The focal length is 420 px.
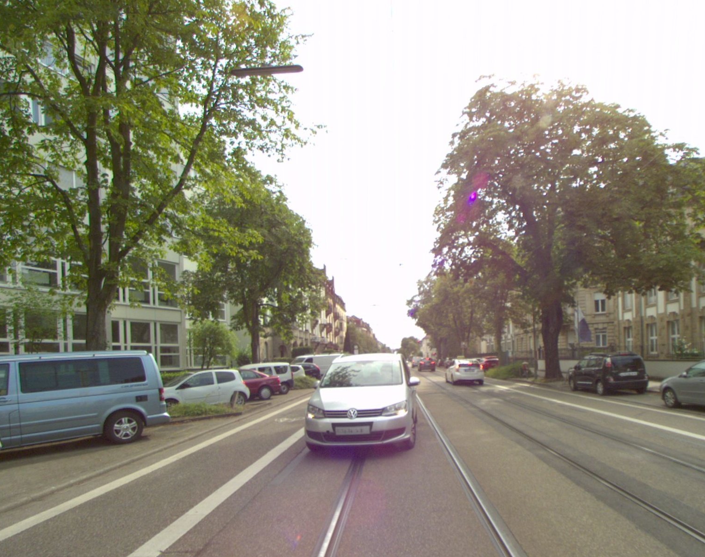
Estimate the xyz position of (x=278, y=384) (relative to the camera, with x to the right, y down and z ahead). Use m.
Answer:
(-3.22, 4.73, 18.60)

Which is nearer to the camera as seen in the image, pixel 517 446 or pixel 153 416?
pixel 517 446

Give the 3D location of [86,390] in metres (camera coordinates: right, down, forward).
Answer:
(-5.11, 2.20, 8.39)

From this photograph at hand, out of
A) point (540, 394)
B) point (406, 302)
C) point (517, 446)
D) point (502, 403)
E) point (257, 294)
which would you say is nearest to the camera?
point (517, 446)

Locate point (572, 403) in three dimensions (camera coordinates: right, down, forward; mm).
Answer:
(7421, 4159, 13188)

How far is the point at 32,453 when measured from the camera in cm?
911

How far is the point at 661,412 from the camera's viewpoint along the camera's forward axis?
11.0m

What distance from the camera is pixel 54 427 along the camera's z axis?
807 cm

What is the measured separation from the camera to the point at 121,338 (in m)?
24.1

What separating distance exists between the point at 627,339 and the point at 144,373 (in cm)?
3566

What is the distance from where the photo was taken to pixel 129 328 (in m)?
24.6

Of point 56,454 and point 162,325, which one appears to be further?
point 162,325

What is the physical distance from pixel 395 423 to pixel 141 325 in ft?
87.6

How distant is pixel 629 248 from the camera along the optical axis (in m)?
19.9

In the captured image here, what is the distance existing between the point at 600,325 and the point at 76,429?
46.4 meters

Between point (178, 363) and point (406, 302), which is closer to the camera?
point (178, 363)

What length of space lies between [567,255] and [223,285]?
51.0 feet

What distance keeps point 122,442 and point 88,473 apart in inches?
80.6

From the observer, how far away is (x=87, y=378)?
8625 mm

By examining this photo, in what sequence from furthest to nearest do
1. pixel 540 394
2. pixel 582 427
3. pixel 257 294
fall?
pixel 257 294 → pixel 540 394 → pixel 582 427

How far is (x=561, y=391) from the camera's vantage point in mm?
18053

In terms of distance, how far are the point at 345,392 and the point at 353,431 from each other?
1269 millimetres

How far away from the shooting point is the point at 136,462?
743 cm
